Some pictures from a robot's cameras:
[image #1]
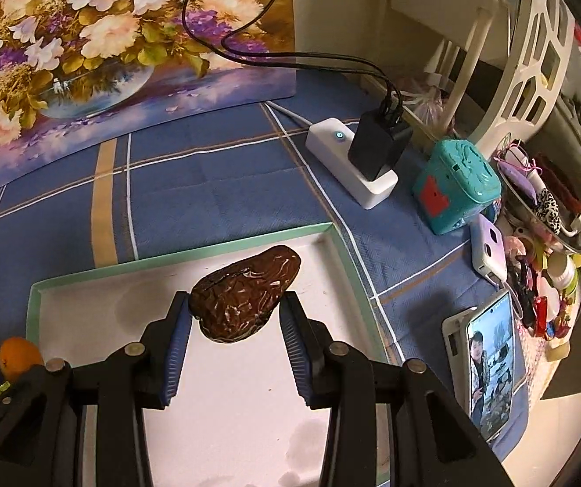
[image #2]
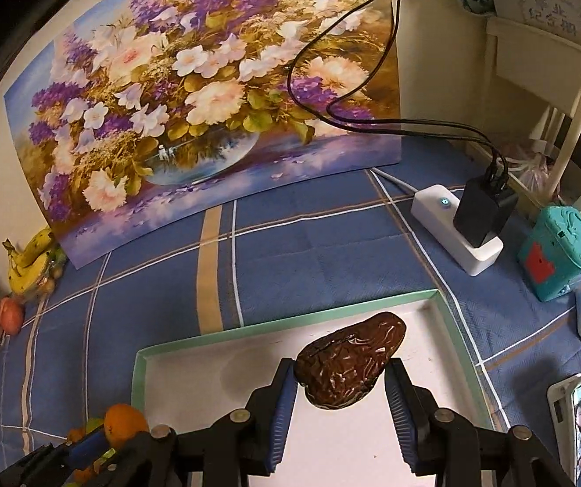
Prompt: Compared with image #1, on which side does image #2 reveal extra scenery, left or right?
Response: Left.

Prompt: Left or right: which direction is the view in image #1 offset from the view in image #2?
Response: Right.

